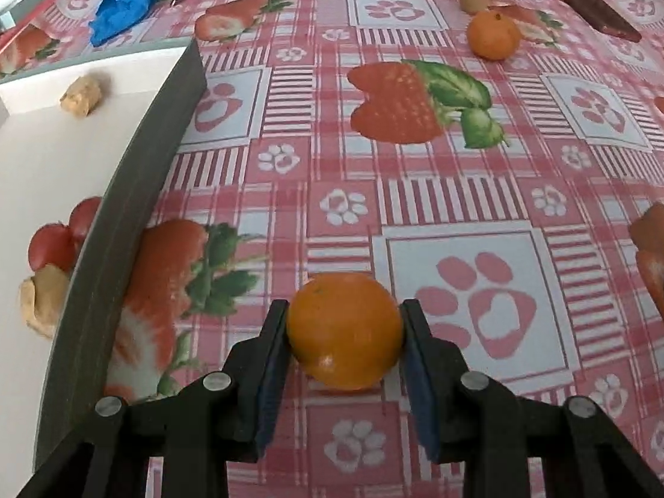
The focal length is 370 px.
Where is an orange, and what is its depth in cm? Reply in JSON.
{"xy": [344, 325], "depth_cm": 9.3}
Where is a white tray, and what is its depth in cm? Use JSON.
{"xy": [74, 157], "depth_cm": 17.3}
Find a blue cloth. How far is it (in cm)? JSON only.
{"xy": [127, 2], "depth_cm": 28.1}
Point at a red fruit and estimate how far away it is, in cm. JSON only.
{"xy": [80, 219], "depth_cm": 12.4}
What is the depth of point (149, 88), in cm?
20.2
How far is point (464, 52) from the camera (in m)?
0.23
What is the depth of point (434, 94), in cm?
19.8
